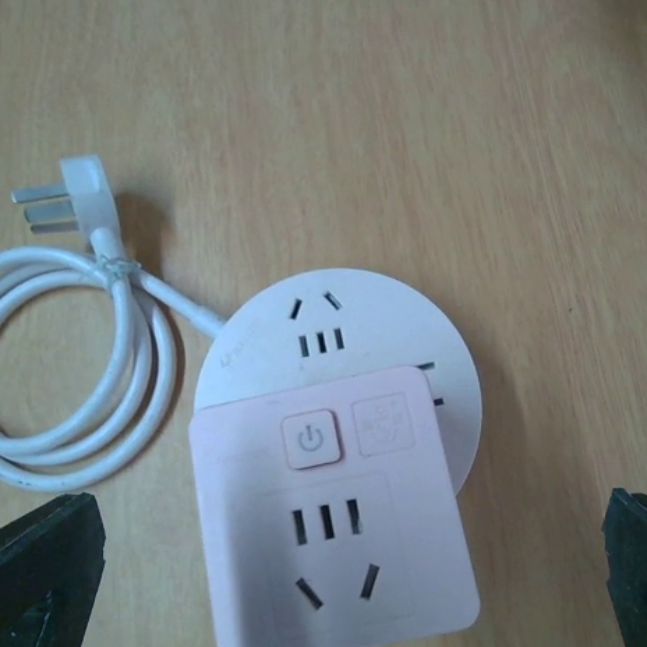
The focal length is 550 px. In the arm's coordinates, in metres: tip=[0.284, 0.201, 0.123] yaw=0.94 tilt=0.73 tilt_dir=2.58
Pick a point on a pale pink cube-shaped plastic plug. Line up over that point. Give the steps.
Pale pink cube-shaped plastic plug: at (335, 516)
Spot straight below the gripper: (358, 516)
Error right in the picture ≈ -0.005 m
Error up in the picture ≈ 0.000 m
Picture right, in the arm's axes = (cos(yaw), sin(yaw)) = (cos(0.94), sin(0.94)) = (0.590, 0.808)
Picture up, in the arm's axes = (-sin(yaw), cos(yaw)) = (-0.808, 0.590)
Move = error right × picture right + error up × picture up = -0.005 × (0.590, 0.808) + 0.000 × (-0.808, 0.590) = (-0.003, -0.004) m
Target = tip + move = (0.284, 0.201) + (-0.003, -0.004) = (0.281, 0.197) m
Length of the move = √((-0.003)² + (-0.004)²) = 0.005 m
Lined up to begin with (within 0.02 m)? 0.005 < 0.02, so yes
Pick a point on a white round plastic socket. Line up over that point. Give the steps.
White round plastic socket: at (379, 314)
Spot straight below the gripper: (358, 516)
Error right in the picture ≈ 0.004 m
Error up in the picture ≈ 0.065 m
Picture right, in the arm's axes = (cos(yaw), sin(yaw)) = (cos(0.94), sin(0.94)) = (0.590, 0.808)
Picture up, in the arm's axes = (-sin(yaw), cos(yaw)) = (-0.808, 0.590)
Move = error right × picture right + error up × picture up = 0.004 × (0.590, 0.808) + 0.065 × (-0.808, 0.590) = (-0.050, 0.042) m
Target = tip + move = (0.284, 0.201) + (-0.050, 0.042) = (0.234, 0.243) m
Length of the move = √((-0.050)² + 0.042²) = 0.065 m
Lined up to begin with (within 0.02 m)? 0.065 ≥ 0.02, so no
